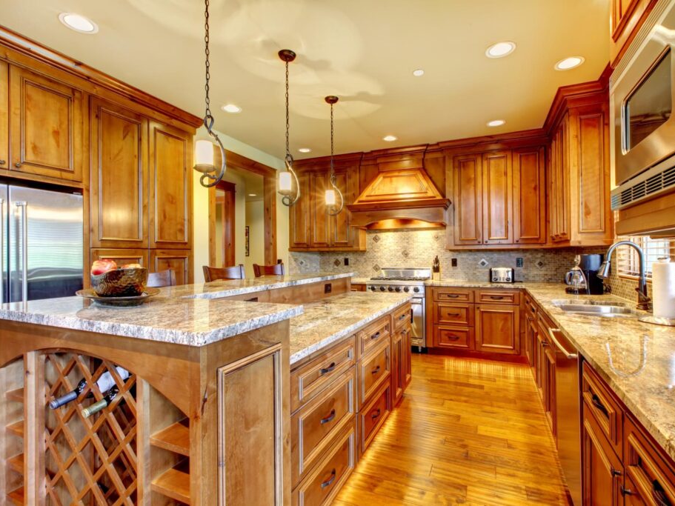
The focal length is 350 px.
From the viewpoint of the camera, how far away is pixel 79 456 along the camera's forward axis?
1131mm

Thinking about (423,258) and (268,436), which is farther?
(423,258)

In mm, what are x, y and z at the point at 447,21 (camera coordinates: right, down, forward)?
(668, -1412, 2090)

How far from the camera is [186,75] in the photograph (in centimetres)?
275

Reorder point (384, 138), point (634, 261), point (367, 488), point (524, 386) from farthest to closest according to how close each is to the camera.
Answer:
point (384, 138), point (524, 386), point (634, 261), point (367, 488)

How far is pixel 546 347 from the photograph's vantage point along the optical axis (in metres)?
2.37

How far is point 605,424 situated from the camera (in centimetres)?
112

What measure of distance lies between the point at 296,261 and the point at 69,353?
433 centimetres

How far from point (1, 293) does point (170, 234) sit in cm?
135

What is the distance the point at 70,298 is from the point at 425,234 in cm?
423

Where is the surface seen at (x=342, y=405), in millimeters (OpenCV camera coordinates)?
(28, 788, 1782)

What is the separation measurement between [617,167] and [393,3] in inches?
59.9

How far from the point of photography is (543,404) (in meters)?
2.66

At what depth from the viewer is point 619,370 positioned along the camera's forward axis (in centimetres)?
107

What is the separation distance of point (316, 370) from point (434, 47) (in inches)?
87.6

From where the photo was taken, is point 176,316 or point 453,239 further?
point 453,239

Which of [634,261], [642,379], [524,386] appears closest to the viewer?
[642,379]

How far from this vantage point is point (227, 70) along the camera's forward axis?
2.64m

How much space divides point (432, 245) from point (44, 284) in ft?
13.8

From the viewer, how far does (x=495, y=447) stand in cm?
224

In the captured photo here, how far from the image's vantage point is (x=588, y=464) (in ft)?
4.51

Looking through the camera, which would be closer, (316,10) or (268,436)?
(268,436)

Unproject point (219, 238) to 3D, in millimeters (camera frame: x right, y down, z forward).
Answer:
(-2321, -294, 6843)
